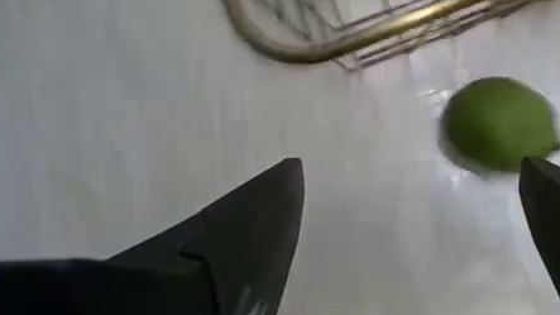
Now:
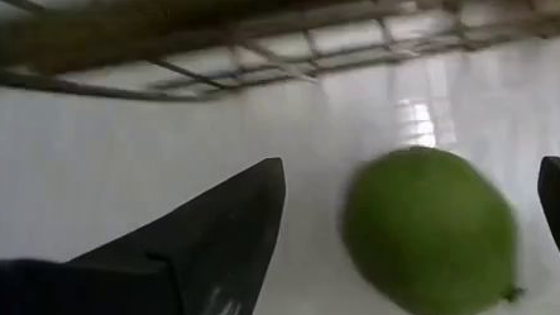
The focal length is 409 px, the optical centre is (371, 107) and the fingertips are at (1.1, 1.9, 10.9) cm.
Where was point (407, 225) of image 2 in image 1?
[489, 118]
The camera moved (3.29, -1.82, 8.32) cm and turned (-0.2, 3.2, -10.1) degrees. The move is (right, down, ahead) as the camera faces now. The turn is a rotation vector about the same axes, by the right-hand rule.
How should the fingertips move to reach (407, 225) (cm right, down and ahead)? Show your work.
Match in image 1: (489, 118)
Lens distortion: small
Without the rotation = (489, 118) rotated by (0.2, -3.2, 10.1) degrees = (461, 135)
Shift in y = 135 − 225 = -90 px
Pixels from centre = 135 − 107 = 28 px
Depth = (focal length × move down − pixels from centre × move ahead) / shift = (409 × (-1.82) − 28 × 8.32) / (-90) = (-744.38 − 232.96) / (-90) = -977.34 / (-90) = 10.9 cm
Right of the camera = (x − centre x) × depth / focal length = (407 − 371) × 10.9 / 409 = 1.0 cm
Down from the camera = (y − centre y) × depth / focal length = (225 − 107) × 10.9 / 409 = 3.1 cm
Offset = (right, down, depth) − fingertips = (1.0, 3.1, 10.9) − (1.1, 1.9, 10.9) = (-0.1, 1.2, 0.0) cm
Between the fingers? maybe
